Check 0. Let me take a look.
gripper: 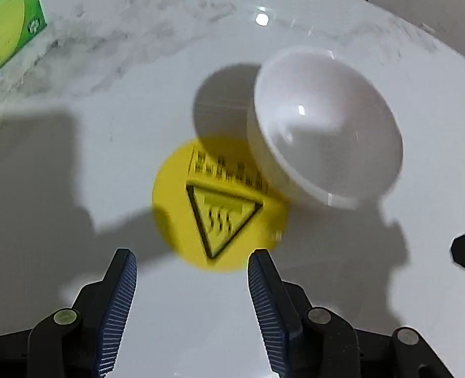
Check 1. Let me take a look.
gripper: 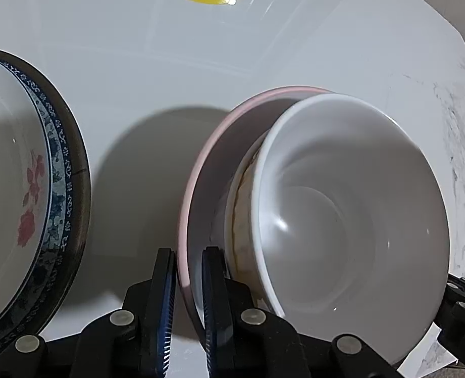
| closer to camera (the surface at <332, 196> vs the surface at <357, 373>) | surface at <357, 373> |
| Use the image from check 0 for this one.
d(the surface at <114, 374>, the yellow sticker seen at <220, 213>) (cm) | 12.9 |
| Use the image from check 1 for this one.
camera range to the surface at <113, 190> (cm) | 17.3 |
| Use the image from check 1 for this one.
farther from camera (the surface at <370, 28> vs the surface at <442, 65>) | surface at <442, 65> |
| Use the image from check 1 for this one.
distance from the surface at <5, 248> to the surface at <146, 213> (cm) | 8.5 |
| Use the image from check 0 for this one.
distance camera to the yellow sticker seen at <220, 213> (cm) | 21.1 |
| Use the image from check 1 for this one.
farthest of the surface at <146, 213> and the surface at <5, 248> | surface at <146, 213> |
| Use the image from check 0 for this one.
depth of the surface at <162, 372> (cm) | 16.9 |
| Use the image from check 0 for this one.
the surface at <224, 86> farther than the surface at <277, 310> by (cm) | 16.5 |
